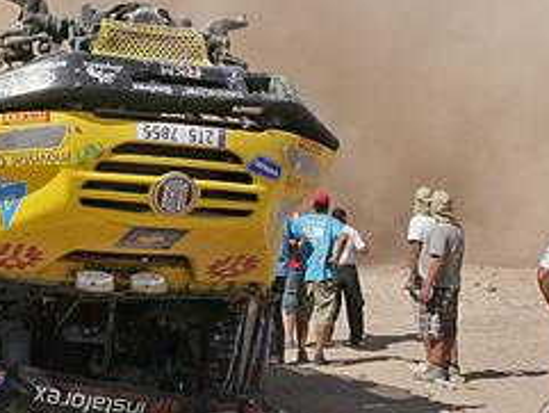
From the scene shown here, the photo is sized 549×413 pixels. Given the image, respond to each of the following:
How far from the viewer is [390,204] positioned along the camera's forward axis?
59.9 ft

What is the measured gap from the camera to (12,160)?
4.84 meters

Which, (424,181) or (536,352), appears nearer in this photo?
(536,352)

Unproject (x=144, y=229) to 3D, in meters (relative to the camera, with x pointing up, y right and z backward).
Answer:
(-0.10, -0.57, -5.04)

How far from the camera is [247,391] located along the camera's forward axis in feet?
19.5

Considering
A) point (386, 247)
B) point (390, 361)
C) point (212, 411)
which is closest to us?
point (212, 411)

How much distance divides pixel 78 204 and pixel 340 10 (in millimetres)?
15420

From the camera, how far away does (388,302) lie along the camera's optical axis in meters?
12.7

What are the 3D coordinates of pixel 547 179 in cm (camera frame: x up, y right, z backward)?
(43, 418, -1776)

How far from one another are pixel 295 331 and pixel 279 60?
10.4 metres

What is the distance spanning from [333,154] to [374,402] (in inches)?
91.2

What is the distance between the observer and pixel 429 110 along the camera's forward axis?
62.5 feet

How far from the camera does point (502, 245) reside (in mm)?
16981

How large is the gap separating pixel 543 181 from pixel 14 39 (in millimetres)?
13170

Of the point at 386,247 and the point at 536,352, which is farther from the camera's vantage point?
the point at 386,247

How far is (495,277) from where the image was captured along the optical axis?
46.6 feet

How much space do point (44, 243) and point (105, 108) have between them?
665mm

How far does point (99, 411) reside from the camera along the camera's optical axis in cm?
548

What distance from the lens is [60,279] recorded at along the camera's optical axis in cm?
520

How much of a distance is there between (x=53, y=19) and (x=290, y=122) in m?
1.50

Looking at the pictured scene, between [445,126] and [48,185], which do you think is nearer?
[48,185]

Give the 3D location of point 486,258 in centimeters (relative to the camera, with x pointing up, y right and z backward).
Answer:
(-72, 297, -1633)

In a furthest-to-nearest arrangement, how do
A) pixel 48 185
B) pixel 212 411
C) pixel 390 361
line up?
pixel 390 361 → pixel 212 411 → pixel 48 185
